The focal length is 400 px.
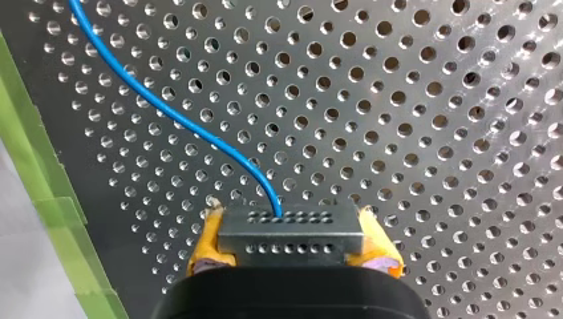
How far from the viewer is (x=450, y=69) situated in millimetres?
229

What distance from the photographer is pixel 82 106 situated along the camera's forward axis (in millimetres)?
280

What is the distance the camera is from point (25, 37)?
0.878 feet

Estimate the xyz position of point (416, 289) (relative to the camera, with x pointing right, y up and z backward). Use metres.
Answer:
(0.095, -0.085, -0.287)

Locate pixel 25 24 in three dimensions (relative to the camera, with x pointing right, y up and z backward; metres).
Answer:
(-0.170, 0.096, -0.264)

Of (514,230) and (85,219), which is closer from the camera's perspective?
(514,230)

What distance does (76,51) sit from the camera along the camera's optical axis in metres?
0.264

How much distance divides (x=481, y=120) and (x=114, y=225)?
271 mm

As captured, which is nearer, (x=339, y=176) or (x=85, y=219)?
(x=339, y=176)

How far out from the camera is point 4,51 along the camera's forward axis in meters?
0.274

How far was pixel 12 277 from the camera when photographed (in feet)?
1.212

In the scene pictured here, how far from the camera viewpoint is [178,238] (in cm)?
31.0

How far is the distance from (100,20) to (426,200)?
0.779 ft

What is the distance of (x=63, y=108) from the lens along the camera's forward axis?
28.3 centimetres

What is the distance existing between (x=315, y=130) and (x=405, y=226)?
8.9cm

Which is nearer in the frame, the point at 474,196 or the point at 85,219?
the point at 474,196

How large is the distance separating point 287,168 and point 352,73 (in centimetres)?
7.4
